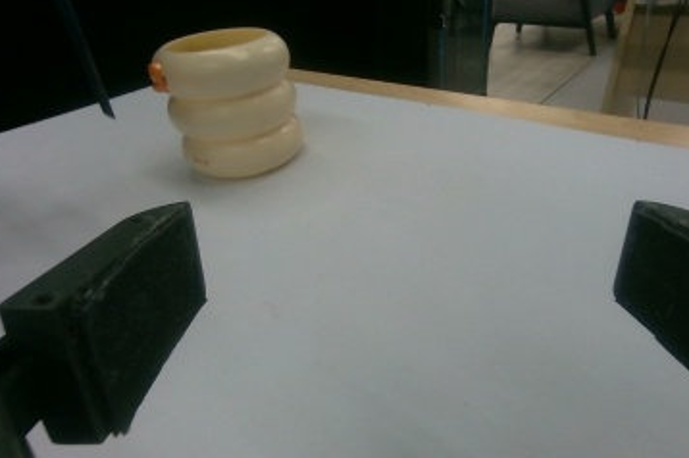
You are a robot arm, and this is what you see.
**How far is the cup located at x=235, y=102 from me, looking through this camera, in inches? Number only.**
12.0

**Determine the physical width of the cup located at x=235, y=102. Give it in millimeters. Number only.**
98

